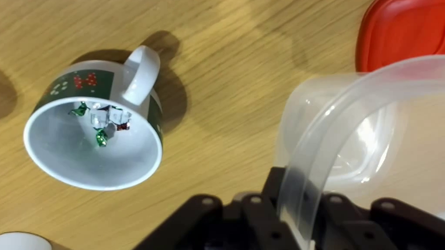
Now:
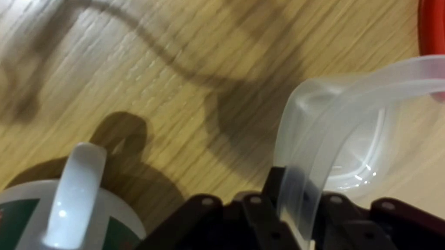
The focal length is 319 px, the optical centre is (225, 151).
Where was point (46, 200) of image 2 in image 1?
[119, 75]
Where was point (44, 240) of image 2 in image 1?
[122, 95]
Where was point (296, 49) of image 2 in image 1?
[284, 24]
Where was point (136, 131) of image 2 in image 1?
[171, 46]
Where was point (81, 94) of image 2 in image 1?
[146, 13]
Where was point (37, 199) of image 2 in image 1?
[113, 73]
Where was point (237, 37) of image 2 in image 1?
[252, 6]
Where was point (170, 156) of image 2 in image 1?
[187, 68]
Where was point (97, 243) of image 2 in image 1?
[146, 106]
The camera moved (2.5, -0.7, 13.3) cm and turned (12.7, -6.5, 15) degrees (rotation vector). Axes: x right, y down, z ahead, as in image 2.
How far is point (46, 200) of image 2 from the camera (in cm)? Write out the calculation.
Same point in image 1: (119, 75)
Lens distortion: small
With the camera's turn undone = (119, 75) rotated by (-12.7, 6.5, -15) degrees = (153, 171)
Parallax in x = 153 - 46 = 107 px
Pixels from centre = 153 - 225 = -72 px
Depth = (focal length × move right - pixels from centre × move ahead) / parallax = (319 × 2.5 - (-72) × 13.3) / 107 = (797.5 - (-957.6)) / 107 = 1755.1 / 107 = 16.4 cm
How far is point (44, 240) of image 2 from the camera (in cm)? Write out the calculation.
Same point in image 1: (122, 95)
Lens distortion: small
With the camera's turn undone = (122, 95) rotated by (-12.7, 6.5, -15) degrees = (159, 189)
Parallax in x = 159 - 44 = 115 px
Pixels from centre = 159 - 225 = -66 px
Depth = (focal length × move right - pixels from centre × move ahead) / parallax = (319 × 2.5 - (-66) × 13.3) / 115 = (797.5 - (-877.8)) / 115 = 1675.3 / 115 = 14.6 cm
